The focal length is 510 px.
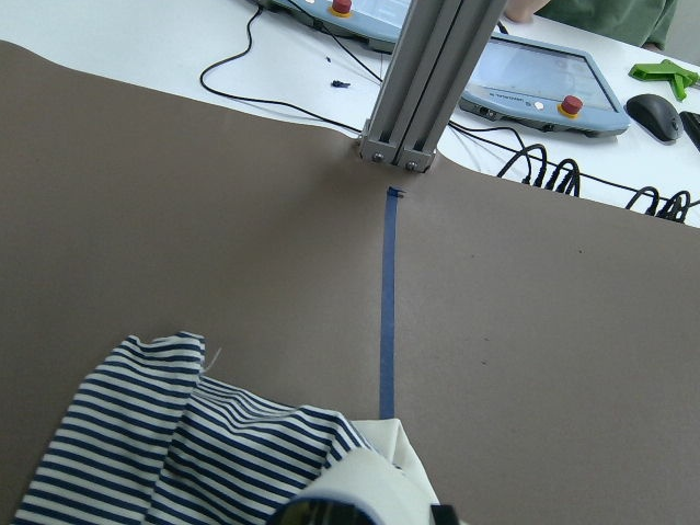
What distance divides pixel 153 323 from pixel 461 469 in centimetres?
21.6

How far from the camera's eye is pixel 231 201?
40.3 cm

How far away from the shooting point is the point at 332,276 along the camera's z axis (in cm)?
38.1

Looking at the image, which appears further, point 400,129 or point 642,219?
point 642,219

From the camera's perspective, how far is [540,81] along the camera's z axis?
81.2 centimetres

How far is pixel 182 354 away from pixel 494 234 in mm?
292

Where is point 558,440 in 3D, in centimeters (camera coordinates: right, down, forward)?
(14.3, 12.2, 34.9)

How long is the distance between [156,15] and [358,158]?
1.486ft

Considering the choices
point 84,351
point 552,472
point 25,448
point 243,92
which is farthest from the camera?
point 243,92

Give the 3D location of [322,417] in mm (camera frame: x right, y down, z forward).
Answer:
(-16, 89, 291)

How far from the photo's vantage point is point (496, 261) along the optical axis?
17.24 inches

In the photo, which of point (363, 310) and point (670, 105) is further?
point (670, 105)

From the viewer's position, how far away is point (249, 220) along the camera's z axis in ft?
1.296

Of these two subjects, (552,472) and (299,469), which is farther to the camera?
(552,472)

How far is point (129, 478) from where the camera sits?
0.261 meters

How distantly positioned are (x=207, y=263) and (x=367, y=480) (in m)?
0.234

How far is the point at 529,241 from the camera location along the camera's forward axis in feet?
1.521

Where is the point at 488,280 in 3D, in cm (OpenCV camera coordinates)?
(11.5, 1.5, 42.2)

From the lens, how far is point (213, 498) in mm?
267

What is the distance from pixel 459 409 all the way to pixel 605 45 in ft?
3.256

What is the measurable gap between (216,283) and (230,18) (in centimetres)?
56.4

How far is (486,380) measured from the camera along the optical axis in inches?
14.29

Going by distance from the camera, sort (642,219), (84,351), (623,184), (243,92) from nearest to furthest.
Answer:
(84,351) → (642,219) → (243,92) → (623,184)
